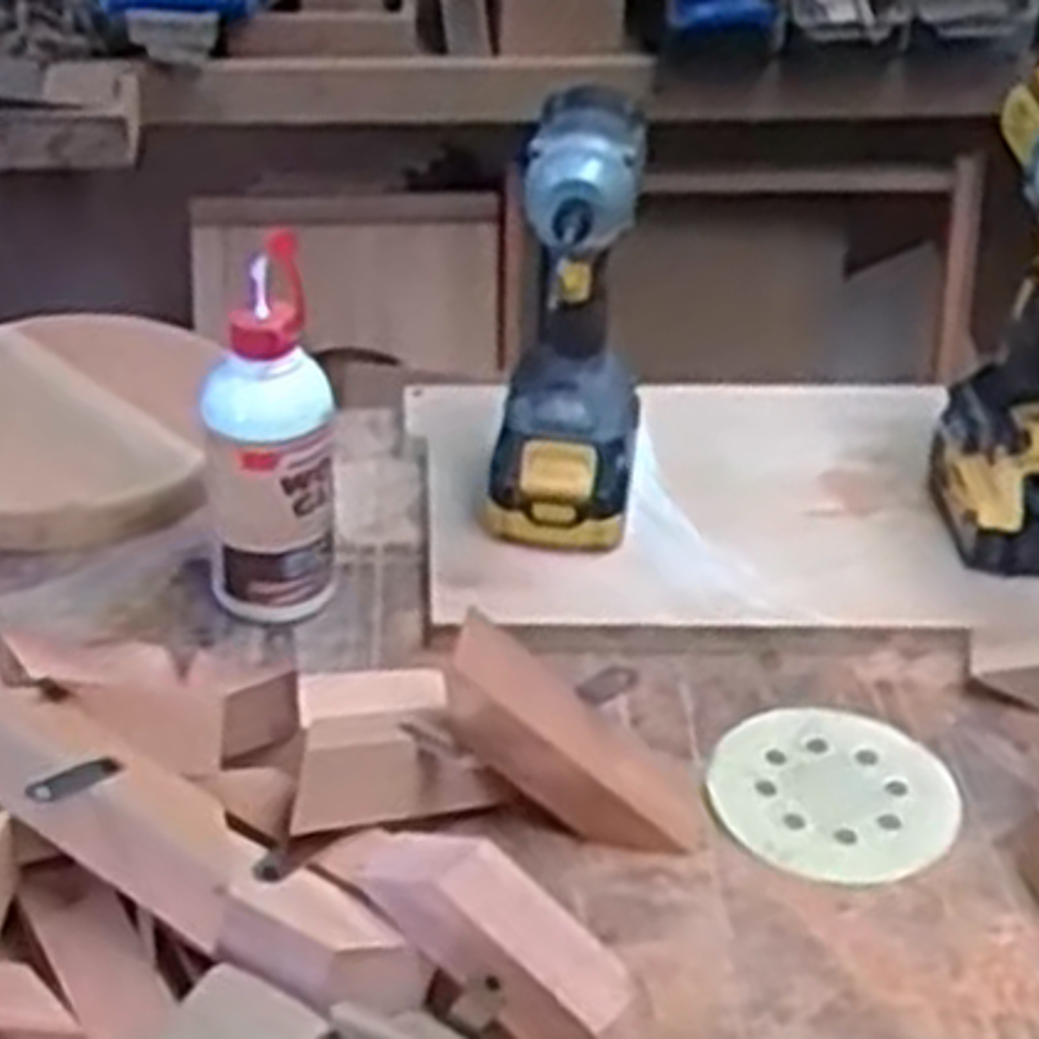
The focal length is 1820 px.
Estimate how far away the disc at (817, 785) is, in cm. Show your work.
Opposite edges: (708, 761), (961, 825)
True span ≈ 13.1 cm
Span in the image = √((961 − 708)² + (825 − 761)²) = 261 px
Distance from the camera = focal length × true span / span in the image = 1820 × 13.1 / 261 = 91.3 cm
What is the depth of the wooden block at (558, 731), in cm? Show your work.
Opposite edges: (448, 654), (695, 848)
True span ≈ 15.3 cm
Span in the image = √((695 − 448)² + (848 − 654)²) = 314 px
Distance from the camera = focal length × true span / span in the image = 1820 × 15.3 / 314 = 88.7 cm
